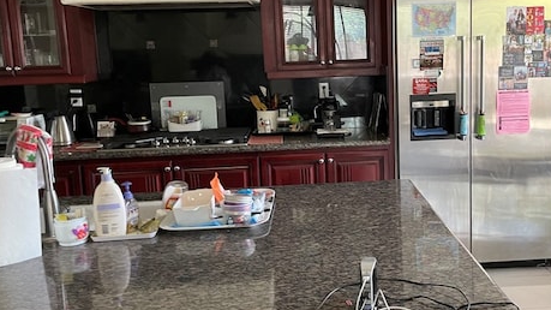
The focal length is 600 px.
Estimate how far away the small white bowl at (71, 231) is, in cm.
183.3
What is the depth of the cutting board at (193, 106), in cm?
403.9
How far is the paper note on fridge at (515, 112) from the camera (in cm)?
364.8
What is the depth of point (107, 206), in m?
1.88
